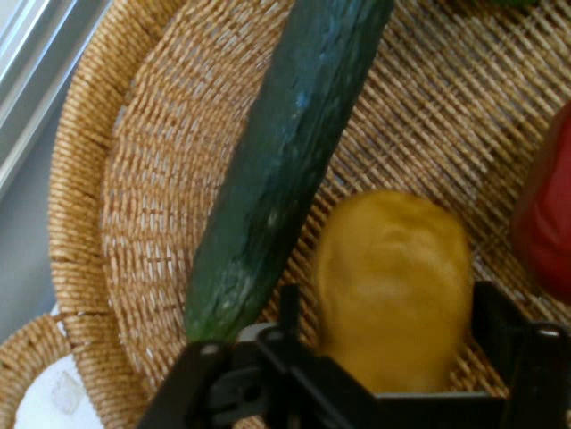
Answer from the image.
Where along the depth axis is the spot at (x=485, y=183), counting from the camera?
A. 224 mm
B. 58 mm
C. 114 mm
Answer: A. 224 mm
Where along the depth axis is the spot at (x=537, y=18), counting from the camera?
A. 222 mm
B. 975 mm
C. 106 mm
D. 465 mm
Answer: A. 222 mm
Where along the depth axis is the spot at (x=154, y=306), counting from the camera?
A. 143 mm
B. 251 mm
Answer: B. 251 mm
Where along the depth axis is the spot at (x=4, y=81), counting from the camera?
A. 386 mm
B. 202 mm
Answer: A. 386 mm
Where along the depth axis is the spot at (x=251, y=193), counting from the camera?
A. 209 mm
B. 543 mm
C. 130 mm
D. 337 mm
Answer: A. 209 mm
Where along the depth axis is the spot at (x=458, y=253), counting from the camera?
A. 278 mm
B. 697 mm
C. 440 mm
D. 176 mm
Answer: D. 176 mm
